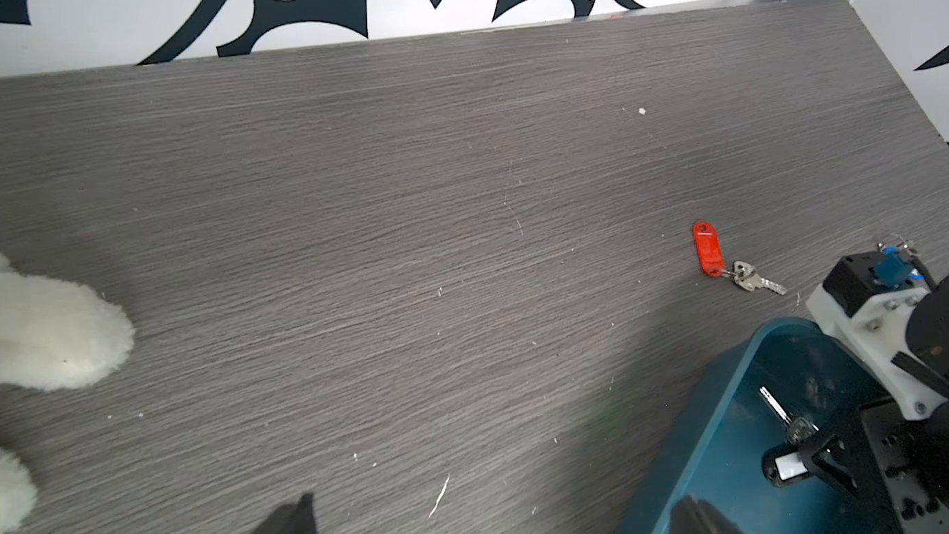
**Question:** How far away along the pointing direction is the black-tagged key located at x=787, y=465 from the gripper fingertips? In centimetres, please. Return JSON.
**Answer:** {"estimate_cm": 16.2}

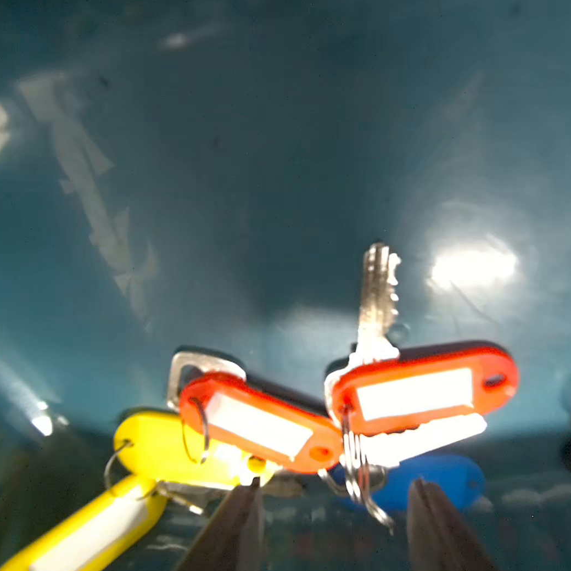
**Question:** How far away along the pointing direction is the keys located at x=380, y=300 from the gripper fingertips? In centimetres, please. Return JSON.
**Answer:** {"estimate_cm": 2.4}

